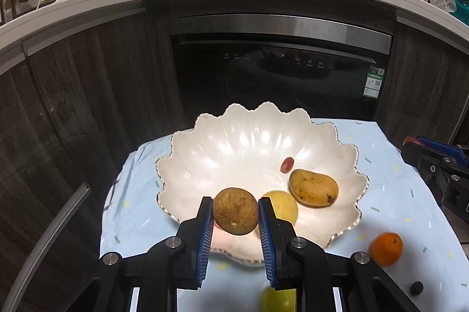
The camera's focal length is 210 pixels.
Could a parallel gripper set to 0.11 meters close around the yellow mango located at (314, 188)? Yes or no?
yes
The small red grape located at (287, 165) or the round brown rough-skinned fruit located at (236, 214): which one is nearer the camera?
round brown rough-skinned fruit
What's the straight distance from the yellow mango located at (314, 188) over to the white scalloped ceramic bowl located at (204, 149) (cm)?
18.0
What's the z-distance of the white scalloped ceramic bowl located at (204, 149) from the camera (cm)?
34.0
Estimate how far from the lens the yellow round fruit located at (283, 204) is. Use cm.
23.1
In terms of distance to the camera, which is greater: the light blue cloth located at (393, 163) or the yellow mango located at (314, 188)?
light blue cloth
